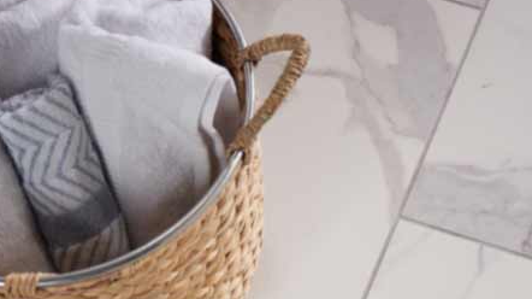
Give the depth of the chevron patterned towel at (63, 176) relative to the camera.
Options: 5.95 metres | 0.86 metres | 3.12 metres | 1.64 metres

1.64 metres

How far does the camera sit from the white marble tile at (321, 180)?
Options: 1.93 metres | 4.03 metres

1.93 metres

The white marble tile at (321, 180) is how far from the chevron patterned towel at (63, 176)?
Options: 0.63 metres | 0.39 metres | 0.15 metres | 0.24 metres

0.39 metres

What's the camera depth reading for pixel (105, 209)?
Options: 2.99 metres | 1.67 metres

1.67 metres

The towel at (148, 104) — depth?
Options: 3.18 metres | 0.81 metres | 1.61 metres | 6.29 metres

1.61 metres

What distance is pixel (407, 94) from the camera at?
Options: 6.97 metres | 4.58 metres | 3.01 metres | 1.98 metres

1.98 metres

